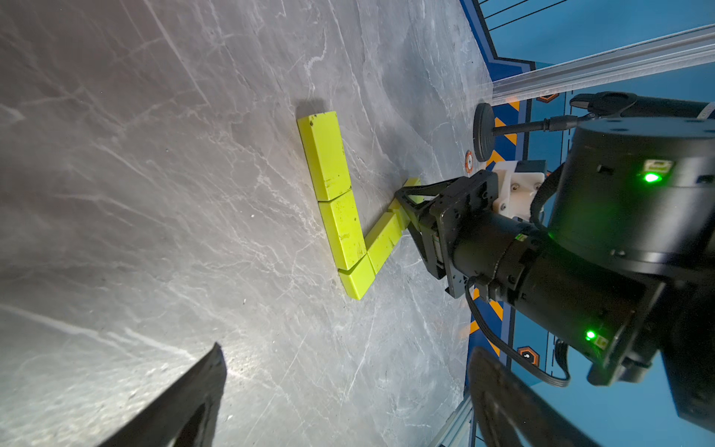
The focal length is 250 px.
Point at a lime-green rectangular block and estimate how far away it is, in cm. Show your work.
Position in the image: (358, 278)
Endpoints: (344, 286), (374, 271)
Size in pixels = √((374 − 344)² + (286 − 271)²) = 34 px
Actual size ≈ 3.3 cm
Depth = focal length × actual size ÷ size in pixels = 250 × 3.3 ÷ 34 = 24.3 cm
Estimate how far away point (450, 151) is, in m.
0.428
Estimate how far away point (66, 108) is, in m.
0.101
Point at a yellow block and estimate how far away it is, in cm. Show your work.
Position in the image: (318, 127)
Endpoints: (307, 160), (344, 152)
Size in pixels = √((344 − 307)² + (160 − 152)²) = 38 px
Actual size ≈ 3.0 cm
Depth = focal length × actual size ÷ size in pixels = 250 × 3.0 ÷ 38 = 19.7 cm
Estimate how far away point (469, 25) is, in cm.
46.7
